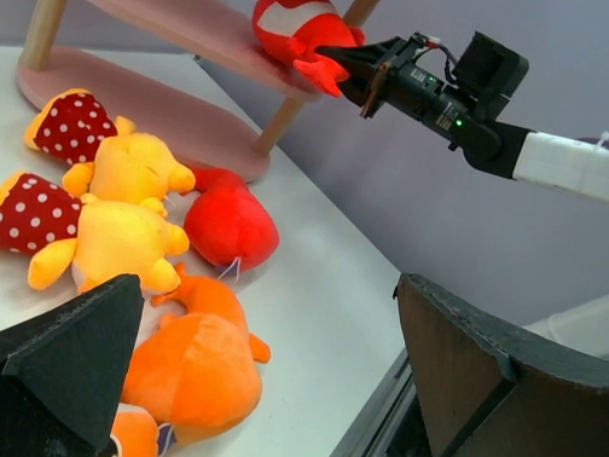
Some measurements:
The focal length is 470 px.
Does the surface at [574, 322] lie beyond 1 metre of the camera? No
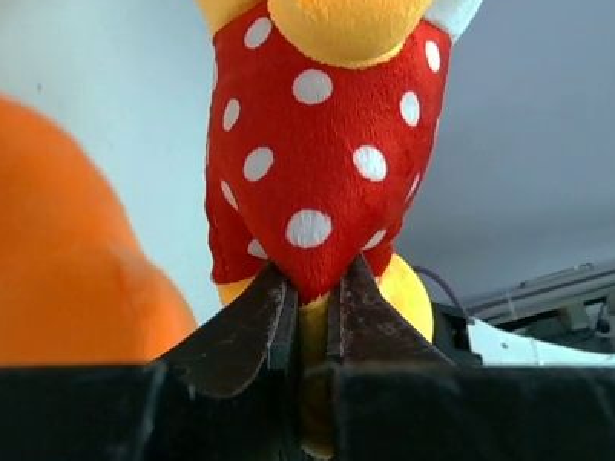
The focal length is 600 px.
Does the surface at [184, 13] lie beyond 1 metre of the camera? No
